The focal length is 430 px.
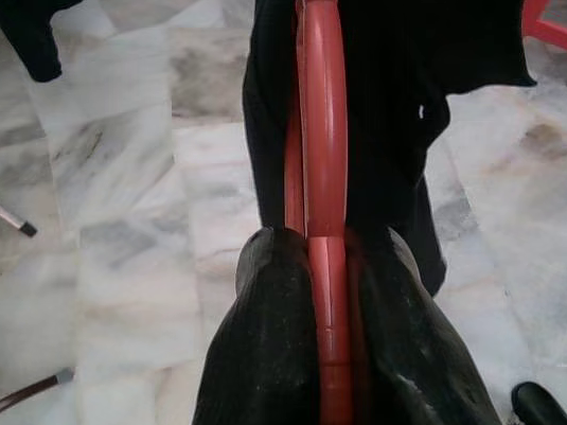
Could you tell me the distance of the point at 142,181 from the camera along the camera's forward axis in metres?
0.988

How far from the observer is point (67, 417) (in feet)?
2.655

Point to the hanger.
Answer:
(322, 172)

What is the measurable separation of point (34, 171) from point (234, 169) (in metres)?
0.502

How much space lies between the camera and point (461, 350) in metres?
0.061

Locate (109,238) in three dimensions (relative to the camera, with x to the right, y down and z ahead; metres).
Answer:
(-0.377, 0.058, 0.940)

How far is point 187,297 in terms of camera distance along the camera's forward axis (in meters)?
0.865

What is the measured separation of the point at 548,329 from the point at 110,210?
91.0cm

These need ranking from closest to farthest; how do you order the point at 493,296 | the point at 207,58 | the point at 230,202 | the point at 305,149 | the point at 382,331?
1. the point at 382,331
2. the point at 305,149
3. the point at 493,296
4. the point at 230,202
5. the point at 207,58

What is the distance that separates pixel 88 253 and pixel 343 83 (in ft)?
3.139

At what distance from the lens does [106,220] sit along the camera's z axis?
3.149 feet

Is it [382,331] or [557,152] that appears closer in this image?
[382,331]

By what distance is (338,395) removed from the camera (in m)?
0.067

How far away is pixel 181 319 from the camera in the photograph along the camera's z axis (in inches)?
33.45

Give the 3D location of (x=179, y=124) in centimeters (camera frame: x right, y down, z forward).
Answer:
(-25.0, -21.2, 104.2)

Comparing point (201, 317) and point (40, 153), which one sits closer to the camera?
point (201, 317)

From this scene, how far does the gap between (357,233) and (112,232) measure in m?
0.946

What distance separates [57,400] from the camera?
2.703ft
